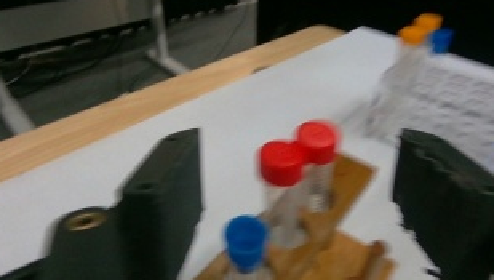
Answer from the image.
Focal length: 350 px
Prompt: The blue-capped tube @ 247,242: more than 0.057 meters from the lens or not? True or false?
Response: True.

Prompt: Checking: how far is pixel 475,220 from my camera right now in metres? No need to be exact.
Response: By my estimate, pixel 475,220 is 0.06 meters from the camera.

Prompt: How far does the camera sit from pixel 260,12 in metres? No need to be exact.
Response: The camera sees pixel 260,12 at a depth of 1.56 meters.

